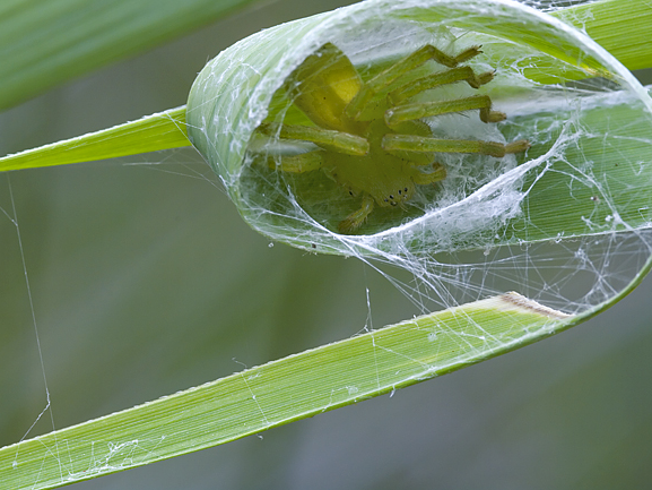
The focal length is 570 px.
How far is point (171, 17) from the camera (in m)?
0.04
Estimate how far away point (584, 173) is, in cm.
4.2
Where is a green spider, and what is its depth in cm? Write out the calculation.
Location: (379, 125)
Opposite edges: (259, 131), (503, 113)
Size in the image = √((503 − 259)² + (131 − 113)²) = 245 px
Real size ≈ 2.0 cm
Depth = focal length × real size ÷ size in the image = 570 × 2.0 ÷ 245 = 4.7 cm
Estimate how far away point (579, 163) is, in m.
0.04
